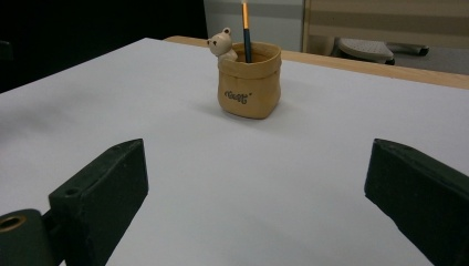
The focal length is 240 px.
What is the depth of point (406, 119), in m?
0.28
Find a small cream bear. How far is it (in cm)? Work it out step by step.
Location: (220, 42)
Edge pixels: (210, 49), (231, 43)
Size in the image = sqrt((231 - 210)**2 + (49 - 43)**2) = 22 px
Actual size ~ 2.5 cm
Depth = focal length * actual size / size in the image = 240 * 2.5 / 22 = 27.3 cm
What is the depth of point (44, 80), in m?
0.49
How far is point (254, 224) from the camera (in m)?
0.20
